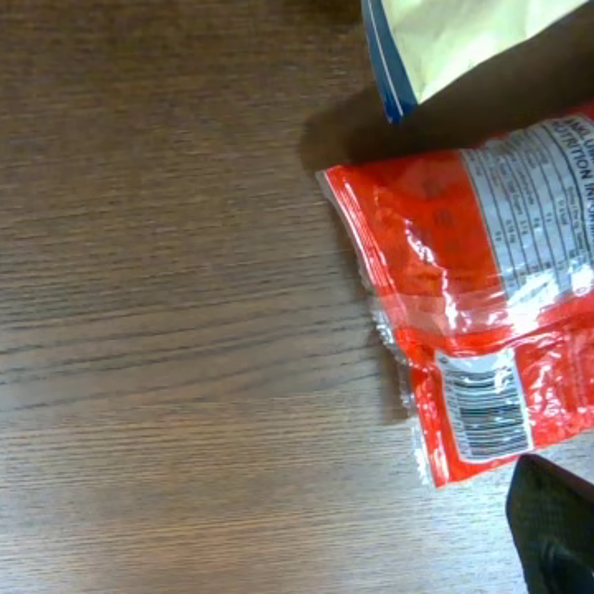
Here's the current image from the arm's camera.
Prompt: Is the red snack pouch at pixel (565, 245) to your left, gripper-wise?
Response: no

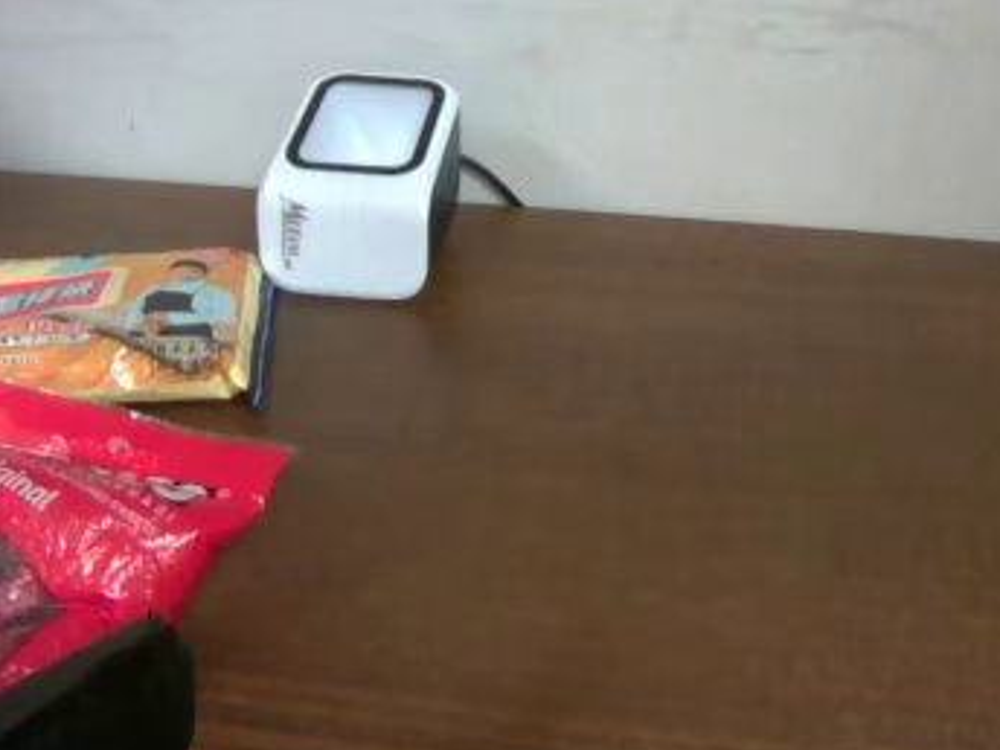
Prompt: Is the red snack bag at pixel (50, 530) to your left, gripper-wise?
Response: yes

